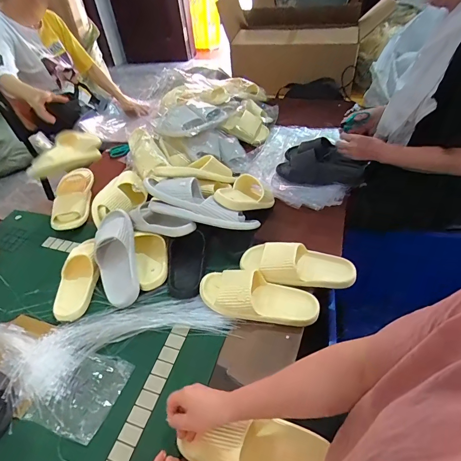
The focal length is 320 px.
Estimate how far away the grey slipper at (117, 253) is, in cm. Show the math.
Opposite edges: (110, 212), (121, 308)
Actual size across the line of sight: about 23.9 cm
Size in pixels = sqrt((121 - 110)^2 + (308 - 212)^2) = 97 px
Distance from the camera = focal length * actual size / size in pixels = 320 * 23.9 / 97 = 78.8 cm
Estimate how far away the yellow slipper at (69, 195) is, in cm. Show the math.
Opposite edges: (76, 168), (67, 230)
Actual size across the line of sight: about 20.4 cm
Size in pixels = sqrt((76 - 67)^2 + (230 - 168)^2) = 63 px
Distance from the camera = focal length * actual size / size in pixels = 320 * 20.4 / 63 = 103.6 cm
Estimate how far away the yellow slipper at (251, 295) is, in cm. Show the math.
Opposite edges: (199, 289), (319, 304)
Actual size across the line of sight: about 27.2 cm
Size in pixels = sqrt((319 - 199)^2 + (304 - 289)^2) = 121 px
Distance from the camera = focal length * actual size / size in pixels = 320 * 27.2 / 121 = 71.9 cm
